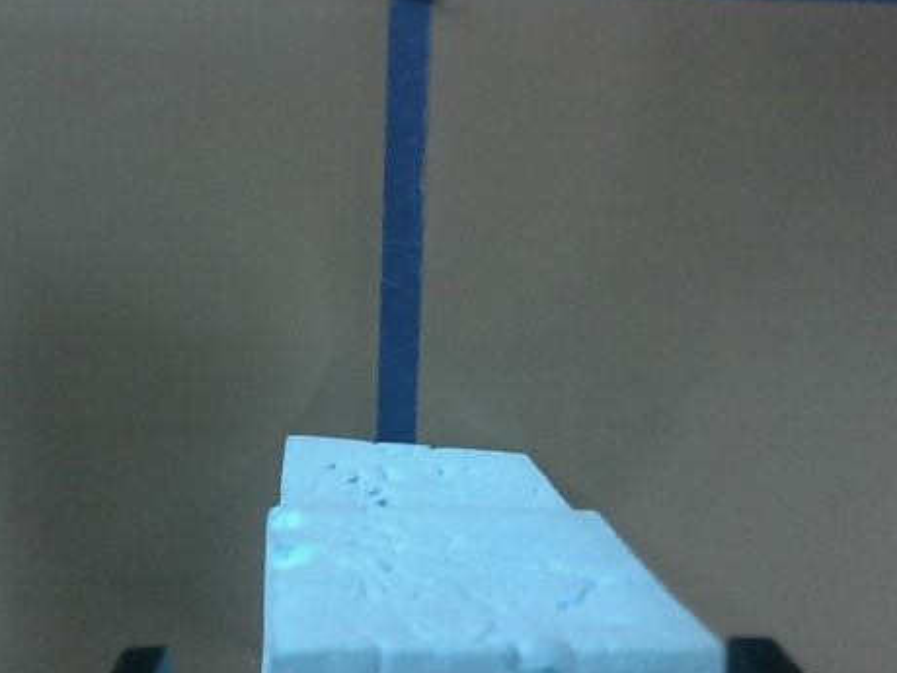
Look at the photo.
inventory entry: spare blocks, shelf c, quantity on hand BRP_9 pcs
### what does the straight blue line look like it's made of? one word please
tape

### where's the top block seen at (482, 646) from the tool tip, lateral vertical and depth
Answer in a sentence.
I'd say 0.1 inches to the right, 0.7 inches up and 1.2 inches back.

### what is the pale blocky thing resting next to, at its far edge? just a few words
the end of the blue strip

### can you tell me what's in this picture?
a pale, pitted block shape with a stepped top sits over a brownish surface, with a straight blue strip running away from it and dark gripper tips at the bottom edge.

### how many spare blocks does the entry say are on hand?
the entry lists BRP_9 pcs on hand.

